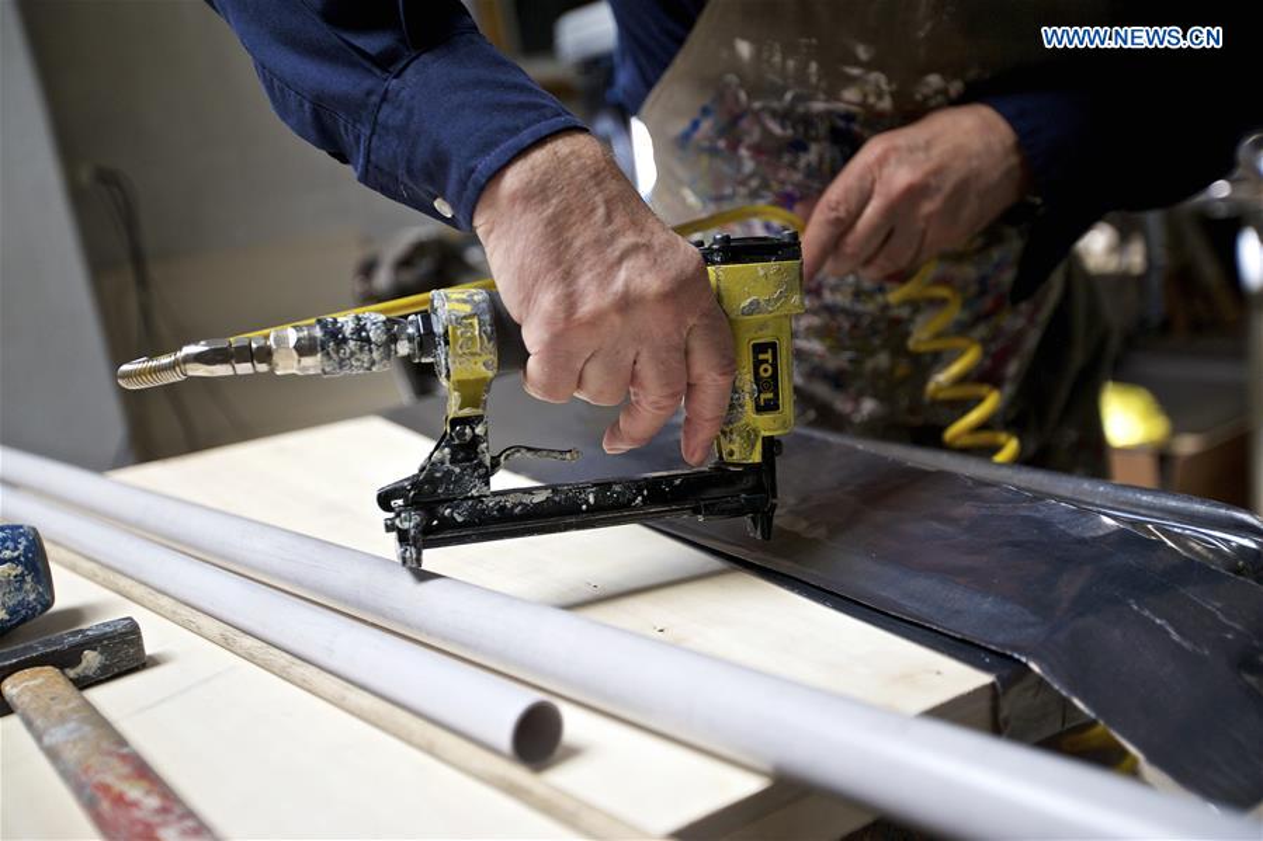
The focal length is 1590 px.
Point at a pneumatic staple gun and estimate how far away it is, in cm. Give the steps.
Position in the image: (495, 348)
Edges: (118, 376), (793, 405)
Apparent size = √((793 - 118)² + (405 - 376)²) = 676 px
Actual size ≈ 35.0 cm
Distance = focal length × actual size / apparent size = 1590 × 35.0 / 676 = 82.3 cm
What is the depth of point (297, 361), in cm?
78.5
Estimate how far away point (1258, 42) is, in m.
0.965
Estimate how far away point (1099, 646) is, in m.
0.735
